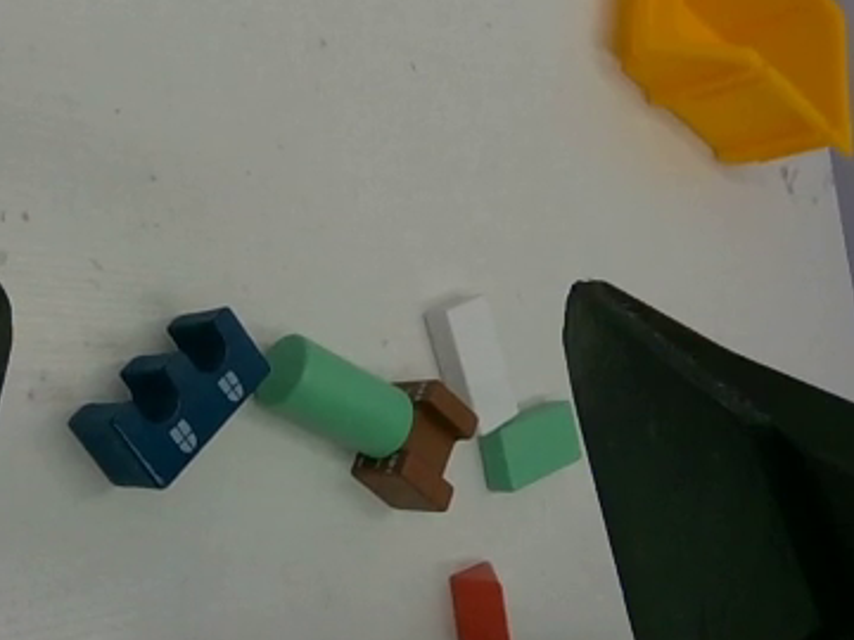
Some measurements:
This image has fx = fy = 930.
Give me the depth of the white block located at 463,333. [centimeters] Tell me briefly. The z-distance from the camera to the white block located at 463,333 is 42.7cm.
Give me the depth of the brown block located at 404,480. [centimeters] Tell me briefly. The z-distance from the camera to the brown block located at 404,480 is 35.9cm.
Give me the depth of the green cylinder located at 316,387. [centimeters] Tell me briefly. The z-distance from the camera to the green cylinder located at 316,387 is 33.9cm.
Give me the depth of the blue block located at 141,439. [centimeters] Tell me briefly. The z-distance from the camera to the blue block located at 141,439 is 28.5cm.
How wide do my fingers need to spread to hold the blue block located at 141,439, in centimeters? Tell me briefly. The true width of the blue block located at 141,439 is 3.6cm.
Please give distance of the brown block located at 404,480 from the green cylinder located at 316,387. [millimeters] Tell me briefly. The brown block located at 404,480 and the green cylinder located at 316,387 are 56mm apart.
